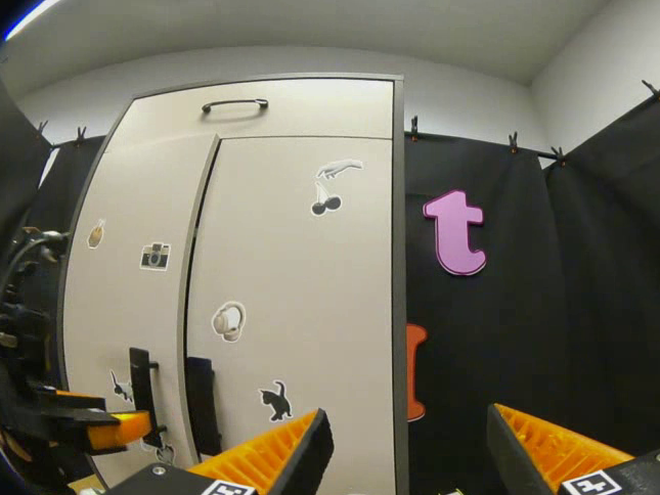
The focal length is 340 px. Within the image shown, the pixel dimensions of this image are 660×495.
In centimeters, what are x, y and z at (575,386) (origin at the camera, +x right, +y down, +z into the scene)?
(68.9, 46.6, 66.9)

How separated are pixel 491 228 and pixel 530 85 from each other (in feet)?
6.768

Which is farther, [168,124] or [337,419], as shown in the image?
[168,124]

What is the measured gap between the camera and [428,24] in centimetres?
158.1

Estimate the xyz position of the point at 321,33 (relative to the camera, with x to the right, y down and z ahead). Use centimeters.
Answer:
(-15.6, -161.3, 175.2)

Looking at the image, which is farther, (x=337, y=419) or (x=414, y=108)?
(x=414, y=108)

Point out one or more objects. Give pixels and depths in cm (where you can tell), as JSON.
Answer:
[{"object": "cabinet", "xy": [319, 293], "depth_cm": 37.7}, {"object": "curved handle", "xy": [261, 103], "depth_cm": 48.7}, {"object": "handles", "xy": [143, 385]}]

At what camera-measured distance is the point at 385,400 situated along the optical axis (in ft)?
1.101

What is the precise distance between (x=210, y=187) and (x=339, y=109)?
0.240m

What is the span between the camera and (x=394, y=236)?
0.400 meters

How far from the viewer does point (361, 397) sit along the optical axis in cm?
33.7

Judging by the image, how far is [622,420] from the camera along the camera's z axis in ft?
1.530

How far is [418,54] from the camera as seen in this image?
1904 mm

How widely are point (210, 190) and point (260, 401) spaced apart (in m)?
0.312

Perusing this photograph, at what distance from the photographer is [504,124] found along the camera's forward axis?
1802mm

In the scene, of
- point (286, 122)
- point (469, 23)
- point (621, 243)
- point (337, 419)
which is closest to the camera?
point (337, 419)

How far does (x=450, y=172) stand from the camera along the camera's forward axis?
958mm

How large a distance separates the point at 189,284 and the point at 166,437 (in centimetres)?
22.7
